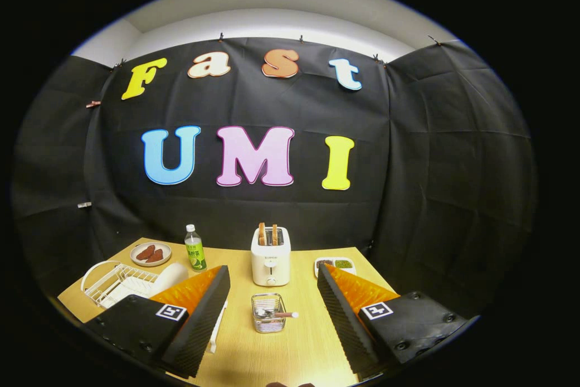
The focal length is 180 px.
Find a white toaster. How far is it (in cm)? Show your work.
Location: (271, 256)
Opposite edges: (252, 256), (290, 256)
Apparent size = 290 - 252 = 38 px
True size ~ 10.8 cm
Depth = focal length * true size / apparent size = 180 * 10.8 / 38 = 51.2 cm
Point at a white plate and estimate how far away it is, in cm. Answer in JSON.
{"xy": [142, 246], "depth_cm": 63.8}
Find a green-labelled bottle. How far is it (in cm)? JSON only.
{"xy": [194, 243], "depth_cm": 54.3}
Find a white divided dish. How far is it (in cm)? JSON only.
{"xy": [352, 269], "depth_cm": 57.5}
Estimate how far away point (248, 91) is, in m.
0.72
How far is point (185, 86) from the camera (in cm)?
67.8
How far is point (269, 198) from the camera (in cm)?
81.5
